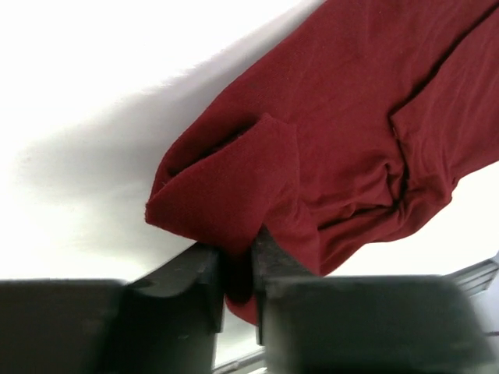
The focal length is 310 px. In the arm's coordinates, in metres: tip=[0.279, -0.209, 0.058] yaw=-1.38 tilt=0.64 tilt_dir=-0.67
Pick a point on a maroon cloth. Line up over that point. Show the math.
Maroon cloth: at (345, 138)
Going straight down, the gripper lands at: (201, 184)
Error right in the picture ≈ 0.103 m
Error up in the picture ≈ 0.017 m
Picture right, in the arm's axes = (cos(yaw), sin(yaw)) = (cos(-1.38), sin(-1.38)) = (0.190, -0.982)
Picture up, in the arm's axes = (-sin(yaw), cos(yaw)) = (0.982, 0.190)
Move = error right × picture right + error up × picture up = 0.103 × (0.190, -0.982) + 0.017 × (0.982, 0.190) = (0.036, -0.098) m
Goal = tip + move = (0.279, -0.209) + (0.036, -0.098) = (0.315, -0.307) m
Distance to move = √(0.036² + (-0.098)²) = 0.104 m
Lined up already (within 0.02 m)? 0.104 ≥ 0.02, so no
